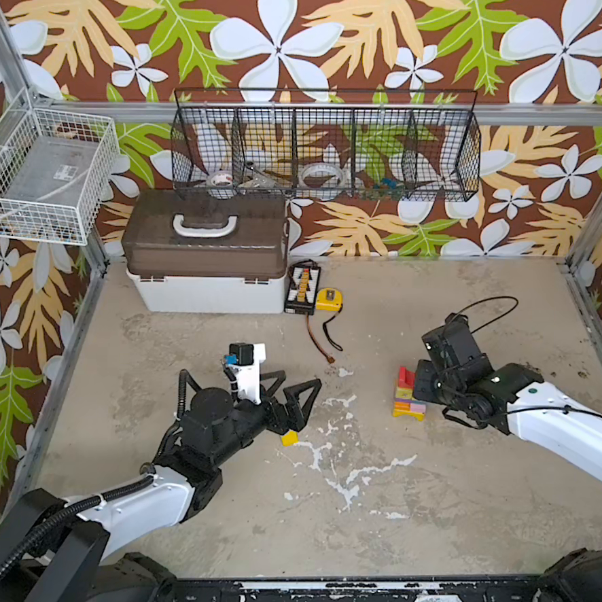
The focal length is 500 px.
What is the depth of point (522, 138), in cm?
101.3
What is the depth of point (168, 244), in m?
1.135
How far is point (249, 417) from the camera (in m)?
0.733
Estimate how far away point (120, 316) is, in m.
1.119
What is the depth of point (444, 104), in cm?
94.7
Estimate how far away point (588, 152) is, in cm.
103.9
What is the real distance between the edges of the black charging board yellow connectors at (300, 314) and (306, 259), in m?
0.152
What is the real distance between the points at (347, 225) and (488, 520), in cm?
69.1
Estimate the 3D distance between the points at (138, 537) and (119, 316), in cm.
65.8
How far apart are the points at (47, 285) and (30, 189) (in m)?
0.260
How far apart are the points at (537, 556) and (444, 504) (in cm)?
16.1
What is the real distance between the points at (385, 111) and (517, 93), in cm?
25.1
